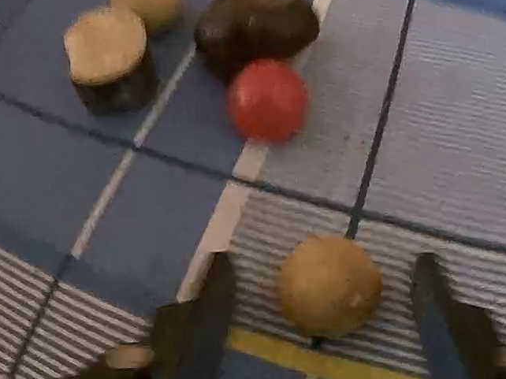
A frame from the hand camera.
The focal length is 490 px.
[request] When the tan-topped dark cylinder located at (110, 57) is pulled away from the tan round fruit located at (331, 285), which side of the tan-topped dark cylinder located at (110, 57) goes last, right or left?
A. right
B. left
[reply] A.
[request] Looking from the camera, where would a wedge on the tan round fruit located at (331, 285) stop it from drifting sideways into the tan-topped dark cylinder located at (110, 57), left or right?
A. left
B. right
[reply] A.
